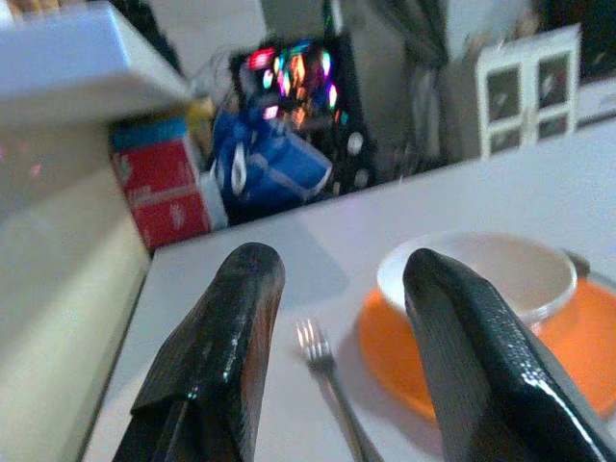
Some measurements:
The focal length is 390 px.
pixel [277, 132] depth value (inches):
39
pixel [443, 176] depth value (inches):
34
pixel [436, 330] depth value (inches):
3
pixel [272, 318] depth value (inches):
4
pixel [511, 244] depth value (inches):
14
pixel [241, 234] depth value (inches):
31
